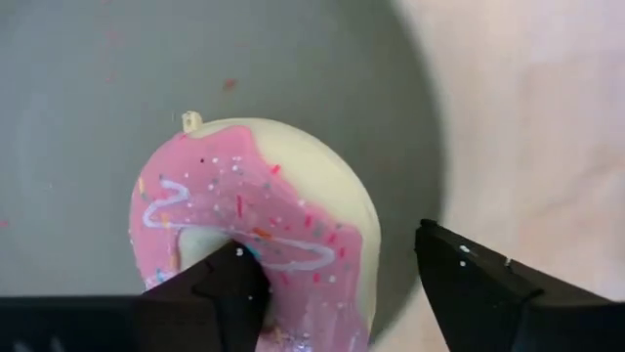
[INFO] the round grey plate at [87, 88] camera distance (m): 0.111
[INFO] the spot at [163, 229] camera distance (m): 0.093
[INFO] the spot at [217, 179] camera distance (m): 0.084
